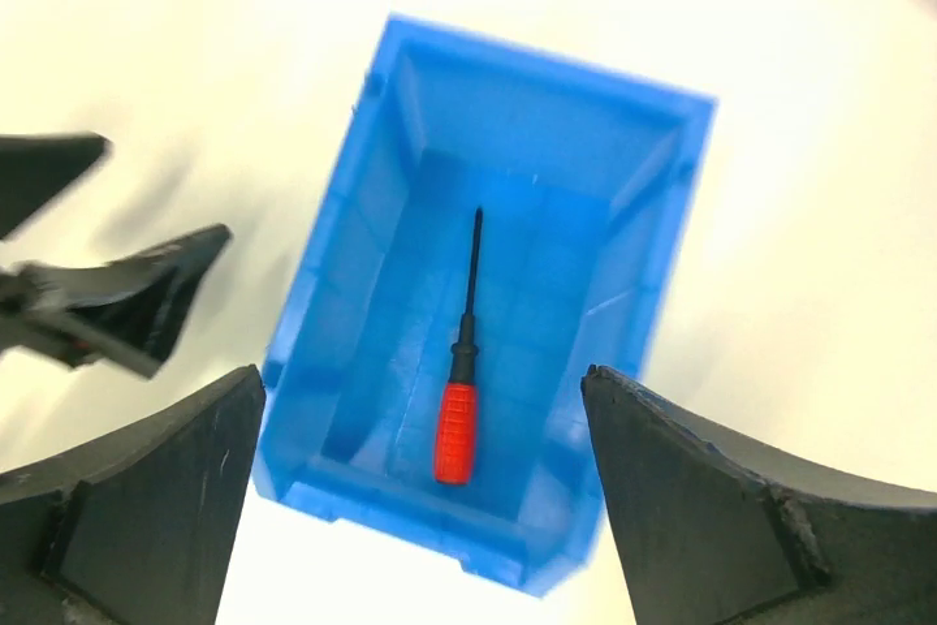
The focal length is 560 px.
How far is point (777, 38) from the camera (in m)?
0.356
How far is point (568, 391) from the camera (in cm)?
32.1
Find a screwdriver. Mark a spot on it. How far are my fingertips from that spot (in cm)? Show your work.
Where the fingertips would meet: at (423, 378), depth ≈ 15.0 cm
Screwdriver: at (457, 432), depth ≈ 31.1 cm
Ahead = object depth - fingertip depth = 31.1 - 15.0 = 16.1 cm
Right of the fingertips ≈ 1.7 cm
Down from the fingertips ≈ 4.9 cm
Straight-line distance = sqrt(ahead^2 + right^2 + down^2) = sqrt(16.1^2 + 1.7^2 + 4.9^2) = 16.9 cm
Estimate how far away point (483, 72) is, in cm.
26.2
